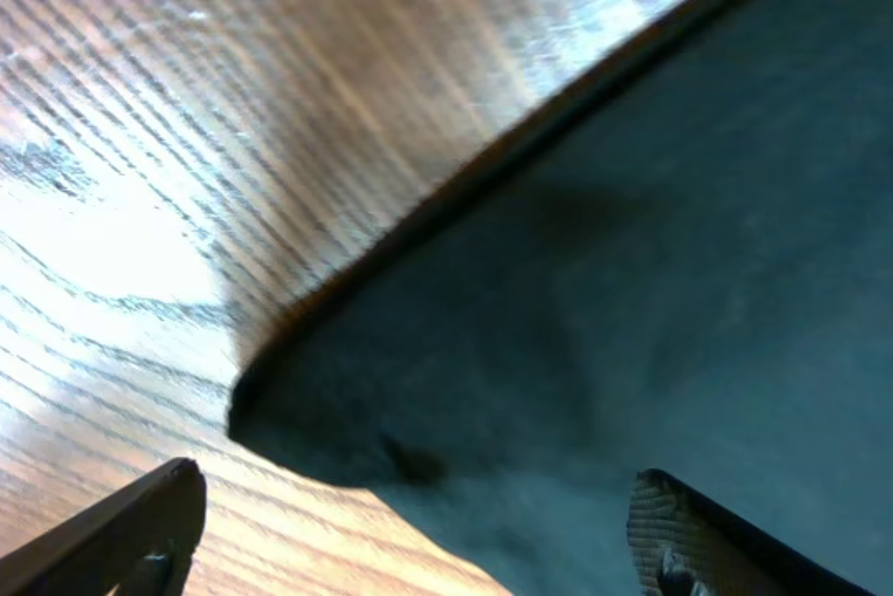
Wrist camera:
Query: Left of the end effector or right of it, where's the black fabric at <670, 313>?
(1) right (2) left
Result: 1
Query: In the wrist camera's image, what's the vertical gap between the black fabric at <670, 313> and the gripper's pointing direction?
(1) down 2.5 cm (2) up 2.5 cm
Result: 2
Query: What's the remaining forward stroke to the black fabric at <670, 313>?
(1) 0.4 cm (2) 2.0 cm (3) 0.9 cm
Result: 2
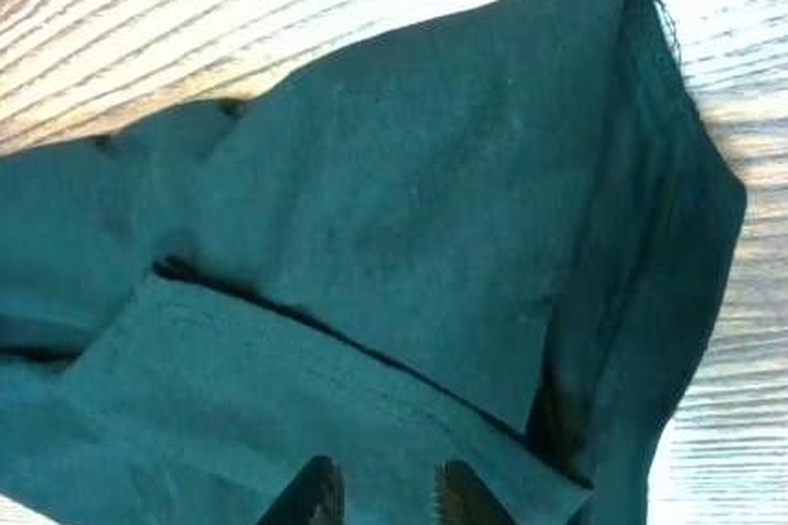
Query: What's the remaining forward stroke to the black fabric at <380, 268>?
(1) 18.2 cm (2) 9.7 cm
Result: 2
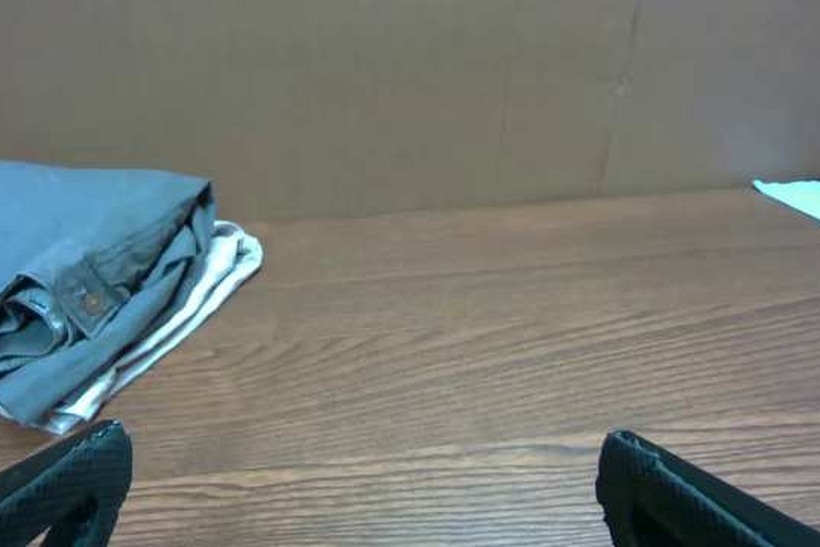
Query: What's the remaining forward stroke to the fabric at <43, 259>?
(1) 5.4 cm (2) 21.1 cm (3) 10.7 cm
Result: 2
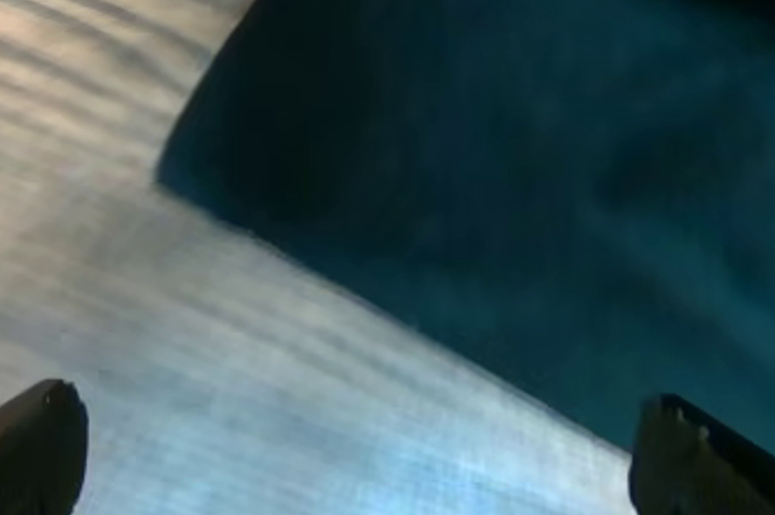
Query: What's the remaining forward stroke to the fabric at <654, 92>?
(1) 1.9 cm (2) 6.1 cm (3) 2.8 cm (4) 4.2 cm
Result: 2
